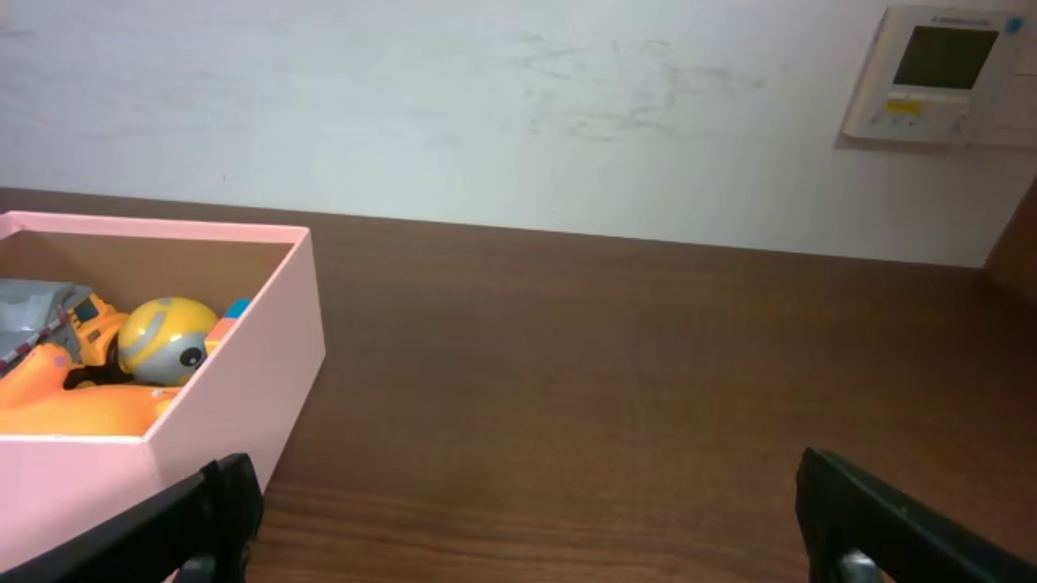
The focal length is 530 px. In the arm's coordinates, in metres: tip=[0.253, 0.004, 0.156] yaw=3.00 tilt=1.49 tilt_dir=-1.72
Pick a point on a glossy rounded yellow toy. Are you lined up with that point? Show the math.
Glossy rounded yellow toy: at (167, 326)
Spot straight below the gripper: below the image
Error right in the image ≈ -0.204 m
Error up in the image ≈ 0.200 m
Image right, in the arm's axes = (cos(yaw), sin(yaw)) = (cos(3.00), sin(3.00)) = (-0.990, 0.141)
Image up, in the arm's axes = (-sin(yaw), cos(yaw)) = (-0.141, -0.990)
Move = error right * image right + error up * image up = -0.204 * (-0.990, 0.141) + 0.200 * (-0.141, -0.990) = (0.174, -0.227) m
New position = tip + move = (0.253, 0.004) + (0.174, -0.227) = (0.427, -0.223) m
Length of the move = sqrt(0.174^2 + (-0.227)^2) = 0.286 m
Lined up (within 0.02 m)? 0.286 >= 0.02, so no
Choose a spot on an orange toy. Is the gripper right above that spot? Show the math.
Orange toy: at (117, 410)
Spot straight below the gripper: below the image
Error right in the image ≈ -0.179 m
Error up in the image ≈ 0.119 m
Image right, in the arm's axes = (cos(yaw), sin(yaw)) = (cos(3.00), sin(3.00)) = (-0.990, 0.141)
Image up, in the arm's axes = (-sin(yaw), cos(yaw)) = (-0.141, -0.990)
Move = error right * image right + error up * image up = -0.179 * (-0.990, 0.141) + 0.119 * (-0.141, -0.990) = (0.160, -0.143) m
New position = tip + move = (0.253, 0.004) + (0.160, -0.143) = (0.413, -0.139) m
Length of the move = sqrt(0.160^2 + (-0.143)^2) = 0.215 m
Lined up (within 0.02 m)? 0.215 >= 0.02, so no
